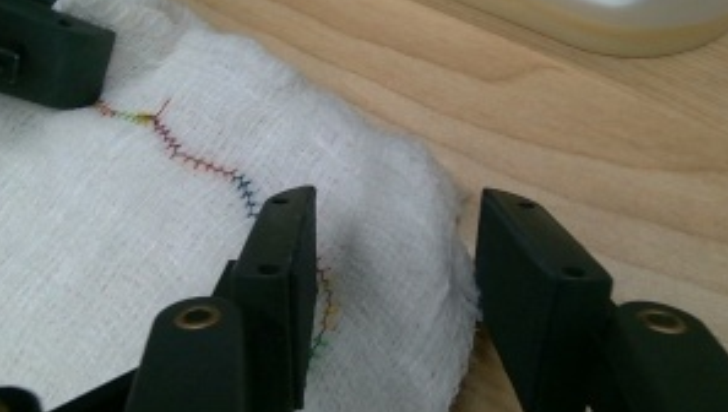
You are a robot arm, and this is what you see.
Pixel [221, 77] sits 130 mm from the camera.
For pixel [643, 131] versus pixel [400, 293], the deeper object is pixel [643, 131].
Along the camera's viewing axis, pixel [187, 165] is 114 mm out.
